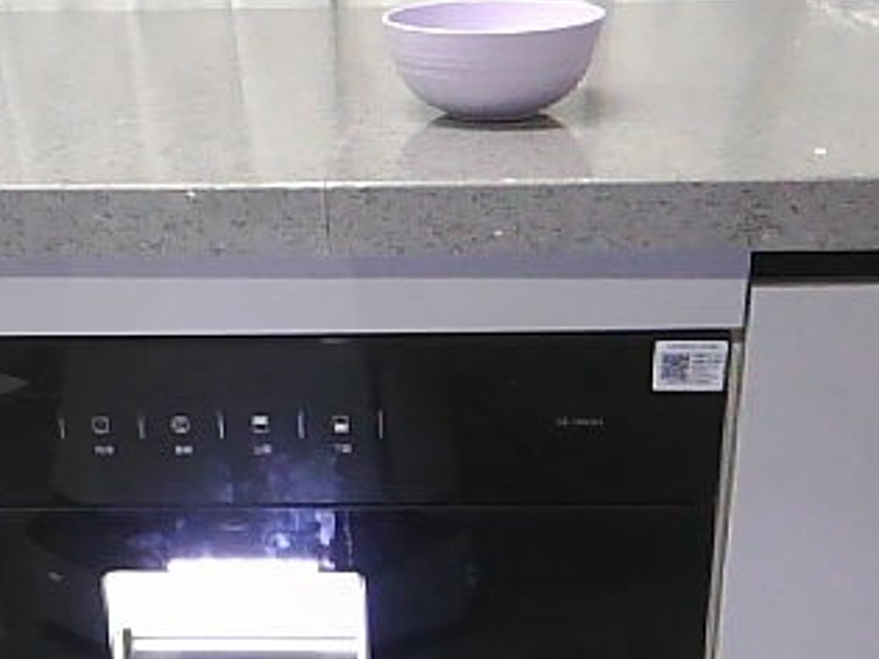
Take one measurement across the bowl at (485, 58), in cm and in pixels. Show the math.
Actual span ≈ 11.5 cm
Edge pixels: (394, 58), (590, 58)
Span in pixels = 590 − 394 = 196 px
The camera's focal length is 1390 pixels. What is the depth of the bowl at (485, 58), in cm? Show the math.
Depth = focal length × actual span ÷ span in pixels = 1390 × 11.5 ÷ 196 = 81.6 cm
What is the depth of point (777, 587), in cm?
84.8
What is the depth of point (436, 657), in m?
0.891
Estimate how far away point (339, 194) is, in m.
0.733
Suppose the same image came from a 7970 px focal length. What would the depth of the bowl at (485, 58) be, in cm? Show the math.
Depth = focal length × actual span ÷ span in pixels = 7970 × 11.5 ÷ 196 = 467.6 cm
